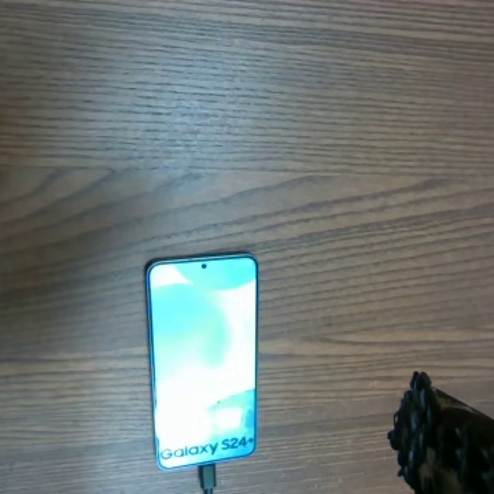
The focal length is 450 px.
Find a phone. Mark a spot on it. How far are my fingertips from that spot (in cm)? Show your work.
Where the fingertips would meet: at (190, 405), depth ≈ 9.5 cm
Phone: at (201, 288), depth ≈ 29.4 cm
Forward = object depth - fingertip depth = 29.4 - 9.5 = 19.9 cm
Right of the fingertips ≈ 0.5 cm
Down from the fingertips ≈ -0.7 cm
Total distance = √(forward² + right² + down²) = √(19.9² + 0.5² + (-0.7)²) = 19.9 cm
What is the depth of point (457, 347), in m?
0.37
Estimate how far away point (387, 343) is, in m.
0.35
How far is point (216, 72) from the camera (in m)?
0.27
